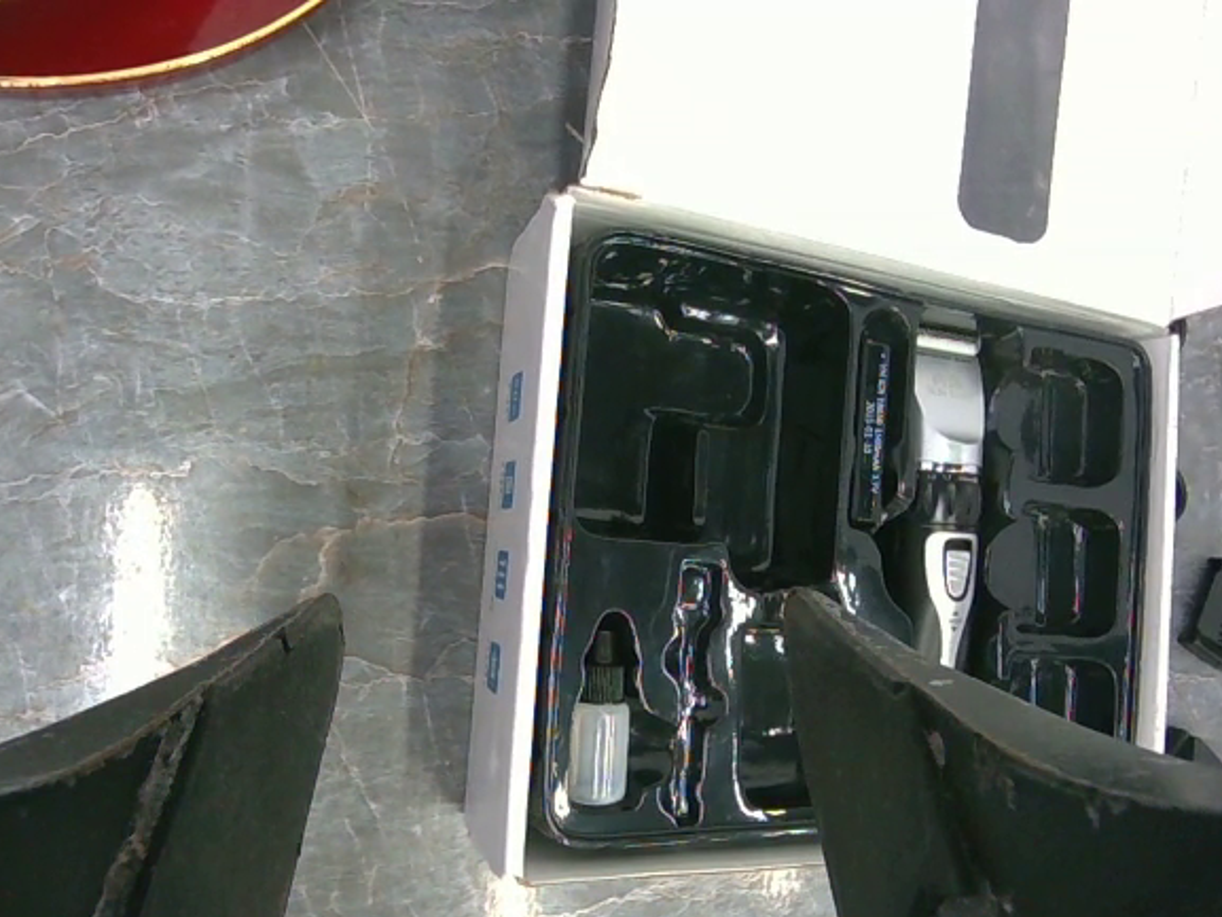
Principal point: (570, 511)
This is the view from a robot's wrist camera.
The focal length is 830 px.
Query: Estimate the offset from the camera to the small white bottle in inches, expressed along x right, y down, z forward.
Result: (0.3, 2.8, 10.2)
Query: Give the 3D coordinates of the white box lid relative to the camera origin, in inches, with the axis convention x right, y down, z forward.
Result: (2.9, -5.0, 10.6)
